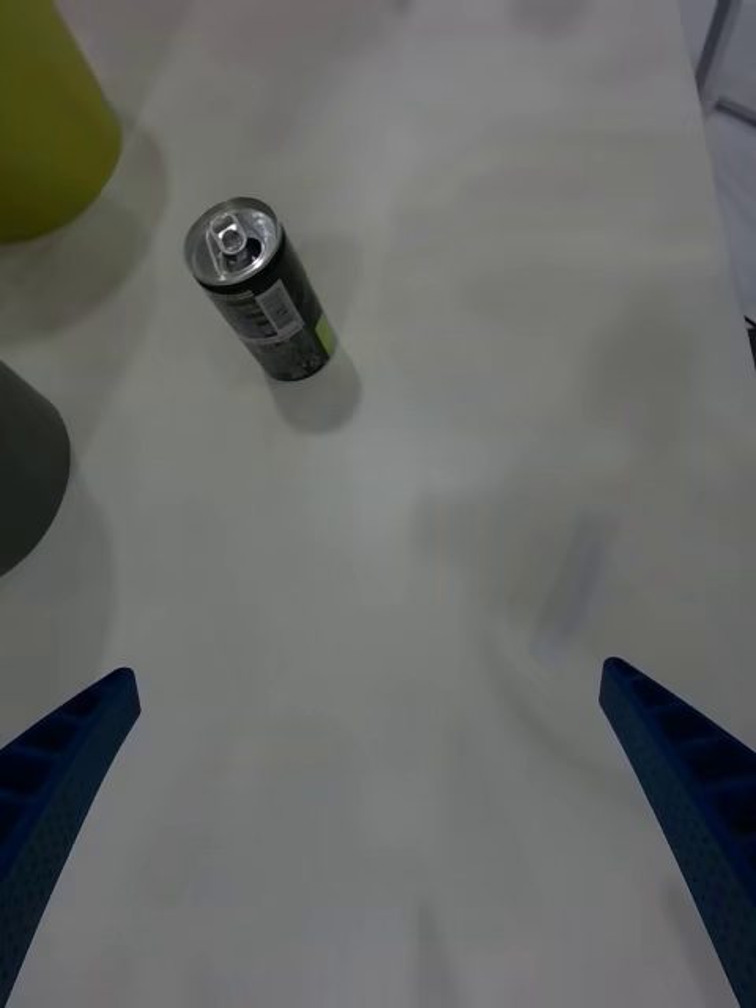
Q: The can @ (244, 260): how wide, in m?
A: approx. 0.049 metres
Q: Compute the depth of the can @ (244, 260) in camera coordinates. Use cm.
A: approx. 30.6 centimetres
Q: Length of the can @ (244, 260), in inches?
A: approx. 4.3 inches
